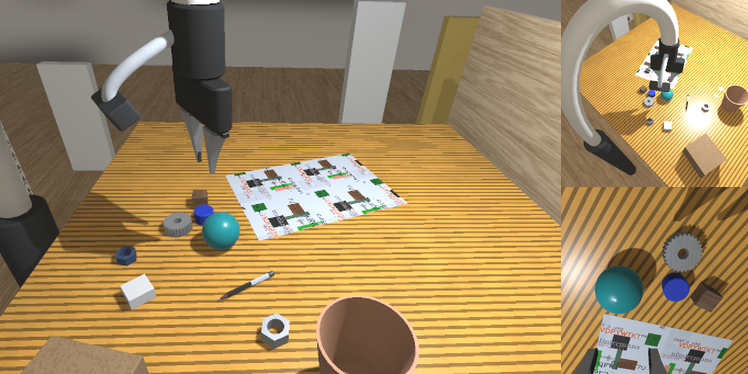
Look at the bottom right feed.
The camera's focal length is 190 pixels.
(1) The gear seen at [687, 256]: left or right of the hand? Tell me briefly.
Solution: The gear seen at [687, 256] lies to the gripper's right.
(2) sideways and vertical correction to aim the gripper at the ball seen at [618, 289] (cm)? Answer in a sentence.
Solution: The alignment correction needed for the ball seen at [618, 289] in the gripper frame is 1.1 centimetres left and 0.0 centimetres up.
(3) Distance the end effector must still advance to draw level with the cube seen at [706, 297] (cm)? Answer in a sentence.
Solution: Along where the gripper points, the separation between its tips and the cube seen at [706, 297] is 11.8 centimetres.
